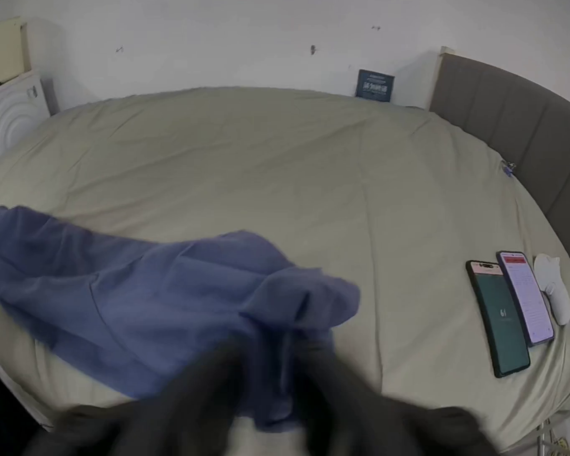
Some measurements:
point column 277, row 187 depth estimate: 34.5 cm.
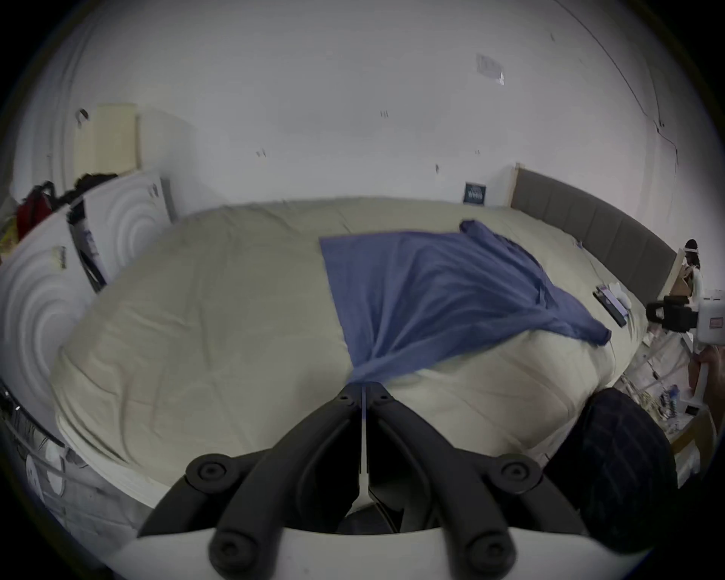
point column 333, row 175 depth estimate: 103.6 cm.
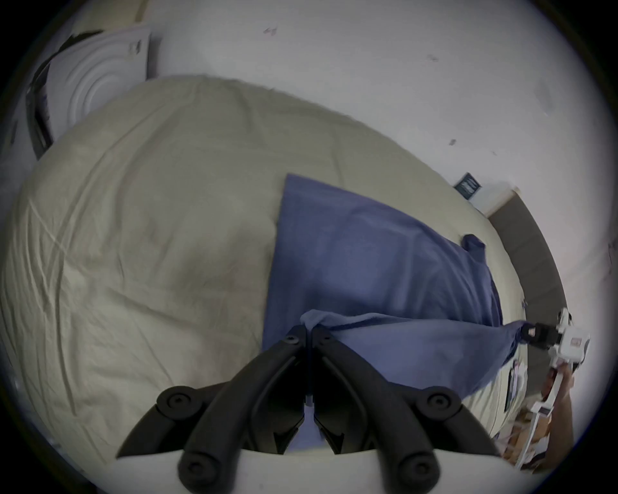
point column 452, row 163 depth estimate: 73.0 cm.
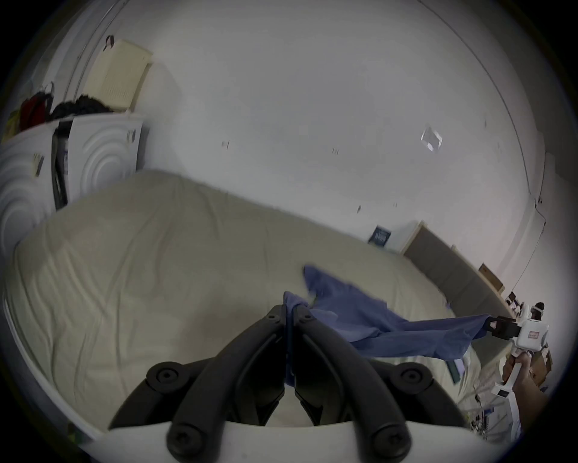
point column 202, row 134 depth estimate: 86.8 cm.
